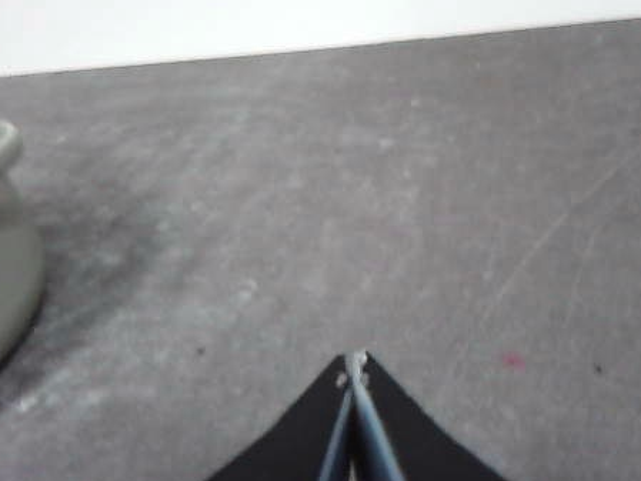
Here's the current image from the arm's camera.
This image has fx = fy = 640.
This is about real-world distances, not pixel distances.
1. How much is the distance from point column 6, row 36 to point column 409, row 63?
around 53.3 centimetres
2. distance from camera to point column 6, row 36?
around 85.4 centimetres
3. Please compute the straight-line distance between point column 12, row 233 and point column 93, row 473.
around 13.7 centimetres
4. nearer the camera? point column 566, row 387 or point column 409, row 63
point column 566, row 387
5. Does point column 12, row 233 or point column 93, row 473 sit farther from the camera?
point column 12, row 233
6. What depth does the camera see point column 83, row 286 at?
around 41.5 centimetres
